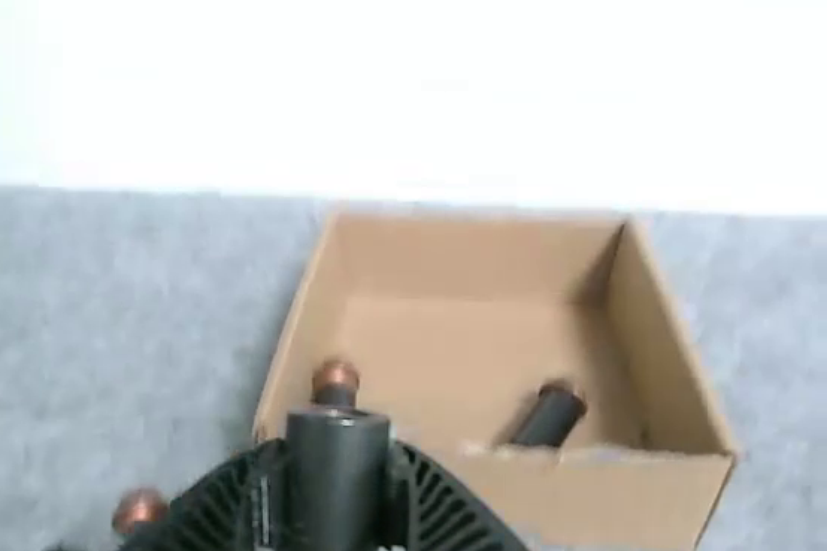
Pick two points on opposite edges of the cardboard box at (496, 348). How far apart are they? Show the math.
Physical size ≈ 17.1 cm
Opposite edges: (303, 280), (727, 430)
Apparent size = sqrt((727 - 303)^2 + (430 - 280)^2) = 450 px
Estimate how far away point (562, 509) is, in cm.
23.0
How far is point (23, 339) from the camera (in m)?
0.35
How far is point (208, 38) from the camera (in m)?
0.43
